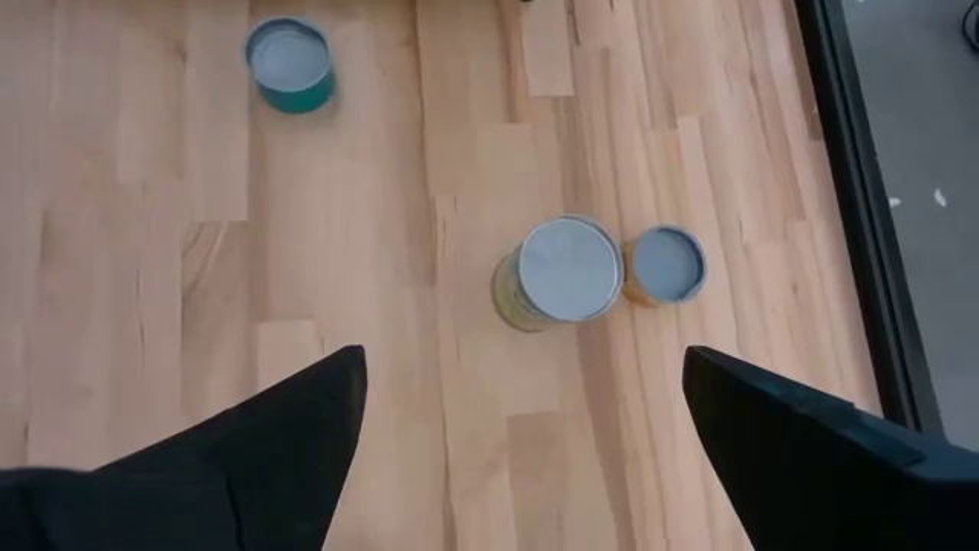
How much should the end effector move right or left, up or down, and forward or back to get to the short teal tin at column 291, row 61?
You'd move 15.9 cm left, 7.9 cm up and 31.6 cm forward.

How far must I translate sideways so my jaws align with the yellowish can?
Estimate: 3.6 cm right.

Moving forward 10 cm along where it's aimed, does the hand stay short of the yellowish can?
yes

